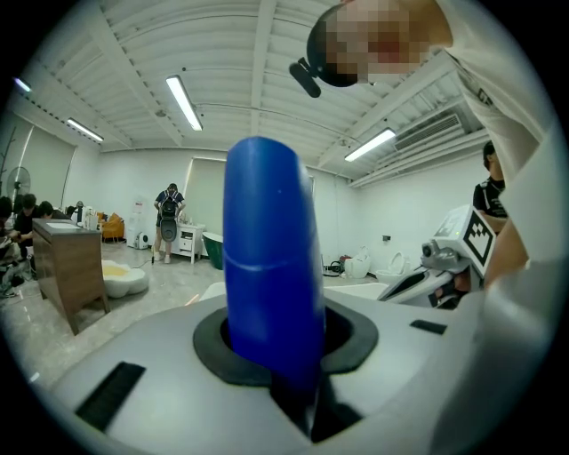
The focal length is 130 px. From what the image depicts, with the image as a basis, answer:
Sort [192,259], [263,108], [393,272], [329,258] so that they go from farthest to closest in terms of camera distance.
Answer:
[329,258], [192,259], [393,272], [263,108]

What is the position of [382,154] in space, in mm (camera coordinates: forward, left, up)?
(2495, -2279, 1671)

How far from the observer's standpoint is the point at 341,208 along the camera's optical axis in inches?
149.66

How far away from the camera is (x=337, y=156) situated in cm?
307.8

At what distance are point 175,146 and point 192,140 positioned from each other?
0.50 m

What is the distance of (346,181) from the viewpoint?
386.6 centimetres

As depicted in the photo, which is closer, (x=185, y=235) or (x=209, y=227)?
(x=185, y=235)

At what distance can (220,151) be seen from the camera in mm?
3140

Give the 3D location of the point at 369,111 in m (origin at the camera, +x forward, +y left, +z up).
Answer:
(1.505, -1.323, 1.793)

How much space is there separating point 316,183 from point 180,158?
389.3cm

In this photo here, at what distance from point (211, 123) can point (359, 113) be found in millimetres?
2787

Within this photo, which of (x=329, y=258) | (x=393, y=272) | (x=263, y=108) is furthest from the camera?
(x=329, y=258)

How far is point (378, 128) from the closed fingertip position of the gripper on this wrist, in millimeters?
3002

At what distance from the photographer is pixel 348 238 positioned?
12.494 feet

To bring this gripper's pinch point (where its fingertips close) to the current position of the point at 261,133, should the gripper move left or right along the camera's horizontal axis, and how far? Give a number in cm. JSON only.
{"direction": "left", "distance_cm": 50.4}

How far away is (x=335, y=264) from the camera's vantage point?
3558 millimetres

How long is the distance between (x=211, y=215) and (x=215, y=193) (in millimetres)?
586

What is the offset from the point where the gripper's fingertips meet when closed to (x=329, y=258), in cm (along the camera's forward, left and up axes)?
(355.3, -126.3, -87.6)

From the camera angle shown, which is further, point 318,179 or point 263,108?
point 318,179

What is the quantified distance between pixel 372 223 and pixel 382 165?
155.3cm

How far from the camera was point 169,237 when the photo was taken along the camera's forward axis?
2121 mm

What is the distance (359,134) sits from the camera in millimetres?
1904

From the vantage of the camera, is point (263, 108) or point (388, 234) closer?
point (263, 108)

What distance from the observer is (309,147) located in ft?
9.43

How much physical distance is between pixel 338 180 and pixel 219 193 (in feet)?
11.22

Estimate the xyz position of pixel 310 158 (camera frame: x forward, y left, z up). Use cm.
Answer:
(336.2, -69.7, 181.5)

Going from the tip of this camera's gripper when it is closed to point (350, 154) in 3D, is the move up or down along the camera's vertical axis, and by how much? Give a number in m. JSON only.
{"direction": "up", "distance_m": 1.501}
